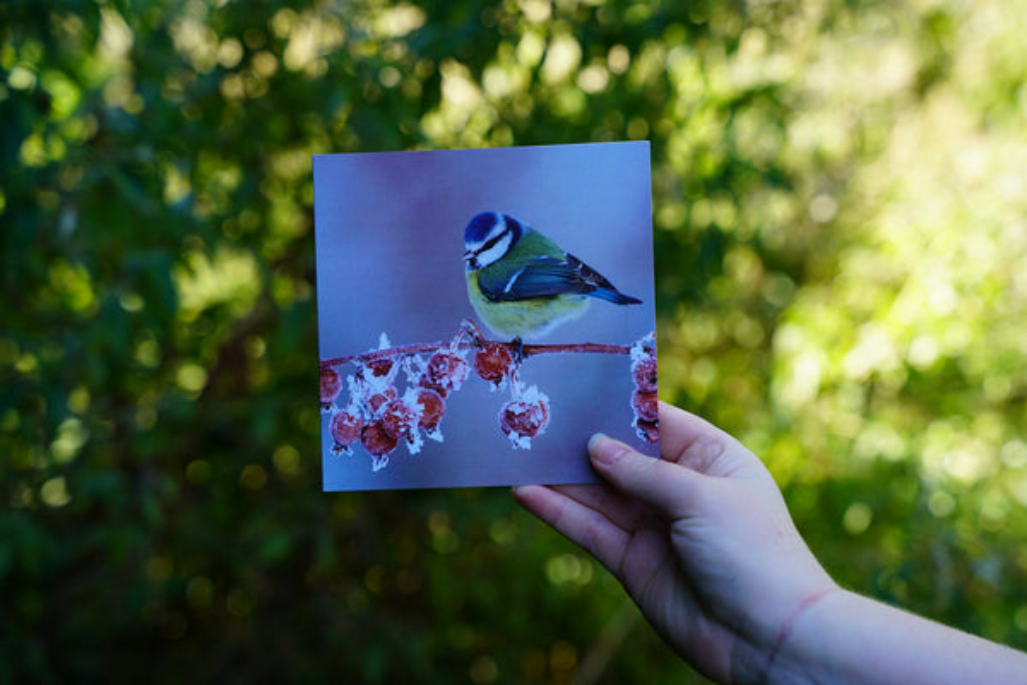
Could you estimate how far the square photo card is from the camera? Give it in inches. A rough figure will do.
20

